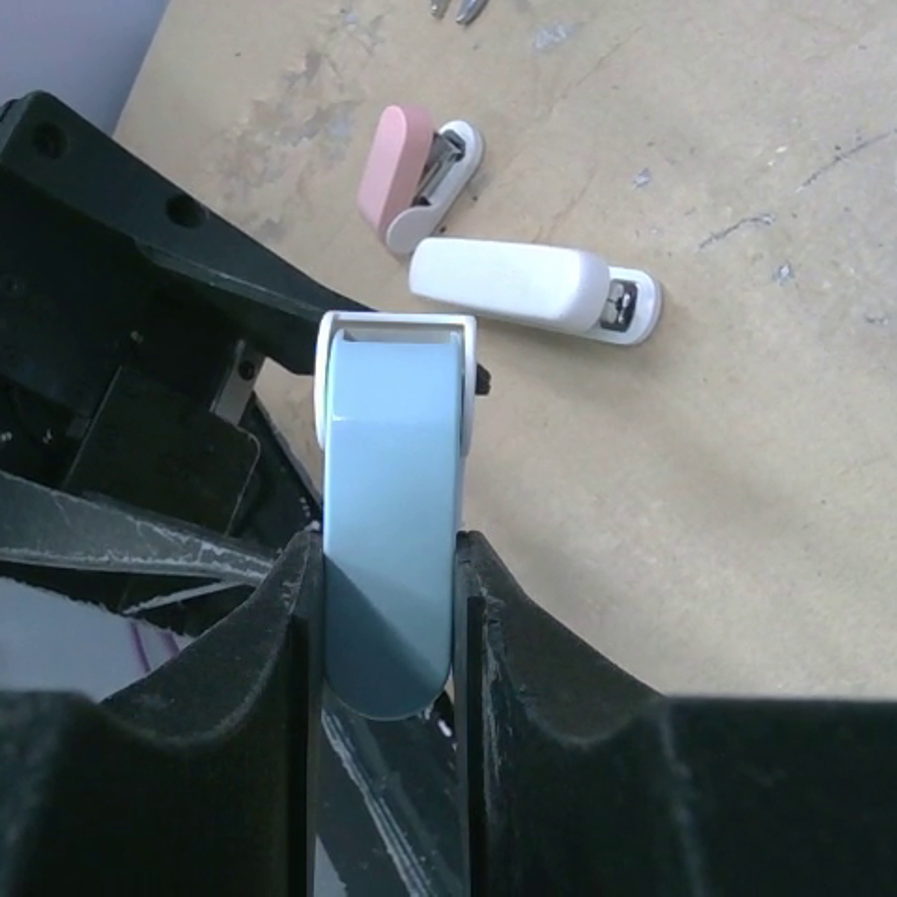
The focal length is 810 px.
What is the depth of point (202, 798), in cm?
5.1
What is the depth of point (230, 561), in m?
0.171
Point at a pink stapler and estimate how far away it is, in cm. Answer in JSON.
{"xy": [427, 159], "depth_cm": 37.6}
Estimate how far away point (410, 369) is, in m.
0.132
